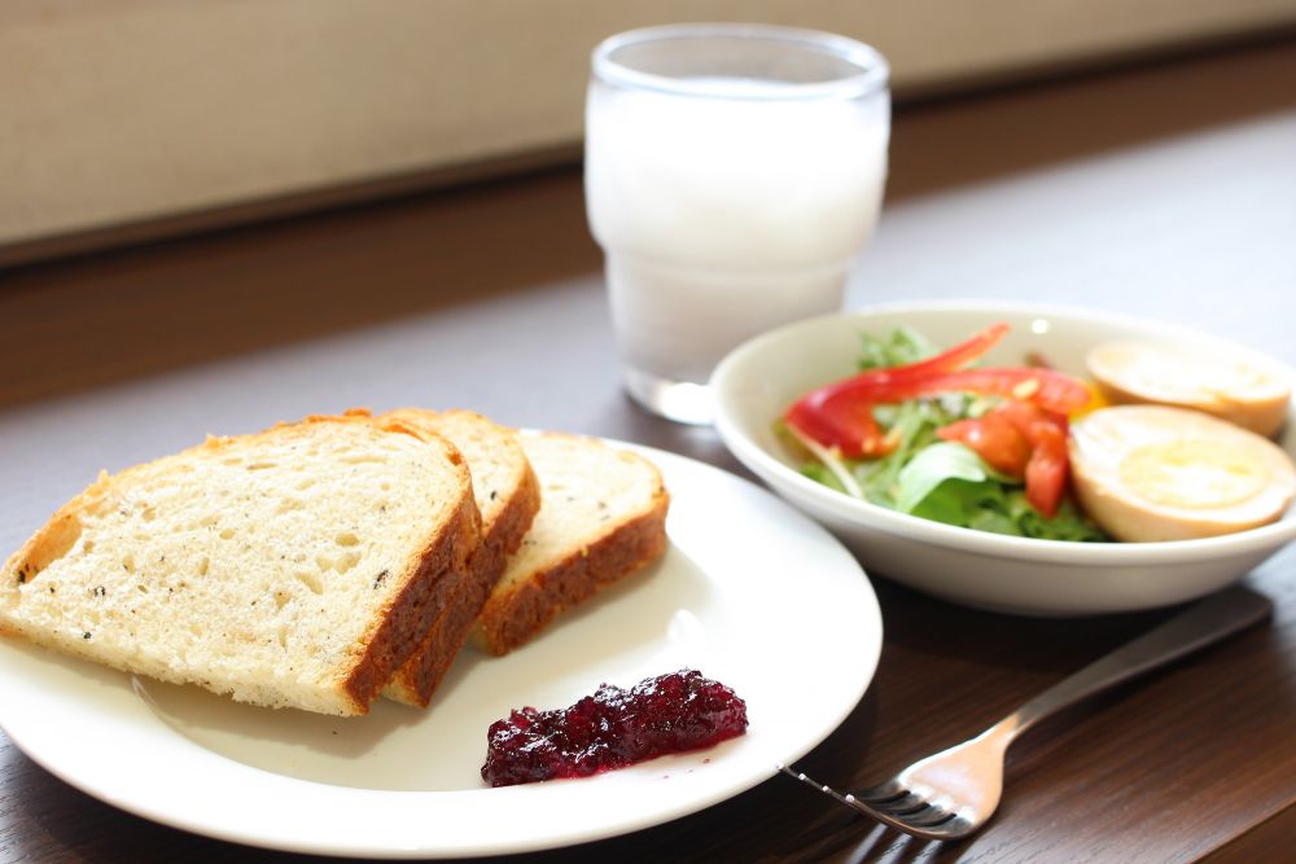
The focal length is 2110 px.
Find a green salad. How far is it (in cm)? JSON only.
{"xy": [935, 460], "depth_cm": 53.1}
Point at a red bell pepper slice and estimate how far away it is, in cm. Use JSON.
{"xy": [862, 393], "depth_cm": 57.5}
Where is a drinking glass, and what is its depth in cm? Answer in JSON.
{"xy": [729, 188], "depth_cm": 59.3}
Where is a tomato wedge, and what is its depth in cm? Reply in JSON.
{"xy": [1021, 448], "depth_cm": 54.1}
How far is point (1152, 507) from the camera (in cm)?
50.9
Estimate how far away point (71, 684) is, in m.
0.452
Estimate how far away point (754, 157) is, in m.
0.591
